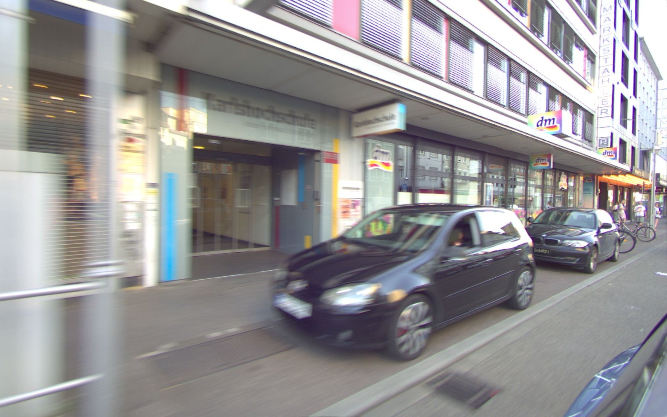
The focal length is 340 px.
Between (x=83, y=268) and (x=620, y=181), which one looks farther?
(x=620, y=181)

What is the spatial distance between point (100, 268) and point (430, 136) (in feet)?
27.8

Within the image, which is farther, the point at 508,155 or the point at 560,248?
the point at 508,155

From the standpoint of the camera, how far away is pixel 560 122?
13.1m

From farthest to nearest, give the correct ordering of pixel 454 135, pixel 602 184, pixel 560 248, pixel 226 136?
pixel 602 184 → pixel 454 135 → pixel 560 248 → pixel 226 136

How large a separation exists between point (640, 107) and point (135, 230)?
135ft

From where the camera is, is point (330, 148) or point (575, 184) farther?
point (575, 184)

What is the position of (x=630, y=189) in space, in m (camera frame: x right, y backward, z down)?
(26.59, -30.48, -1.30)

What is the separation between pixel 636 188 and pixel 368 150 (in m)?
35.6

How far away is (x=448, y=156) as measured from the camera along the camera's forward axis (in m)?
12.8

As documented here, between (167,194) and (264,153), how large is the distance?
4313 millimetres

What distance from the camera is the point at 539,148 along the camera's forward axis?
45.2 ft

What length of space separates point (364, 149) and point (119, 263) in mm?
5629

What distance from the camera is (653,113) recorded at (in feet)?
120

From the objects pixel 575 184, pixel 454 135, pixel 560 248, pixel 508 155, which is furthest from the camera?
pixel 575 184

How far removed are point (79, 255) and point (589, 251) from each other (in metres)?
9.71

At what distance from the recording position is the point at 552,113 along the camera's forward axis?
13.2 metres

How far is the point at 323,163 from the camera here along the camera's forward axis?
24.9ft

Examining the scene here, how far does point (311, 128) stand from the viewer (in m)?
7.34

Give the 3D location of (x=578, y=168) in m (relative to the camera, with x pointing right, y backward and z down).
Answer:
(14.04, -19.39, -1.94)

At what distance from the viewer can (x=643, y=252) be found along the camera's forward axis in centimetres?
1084

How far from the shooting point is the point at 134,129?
5.23m

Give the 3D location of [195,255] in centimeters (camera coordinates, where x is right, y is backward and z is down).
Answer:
(-309, -800, 113)
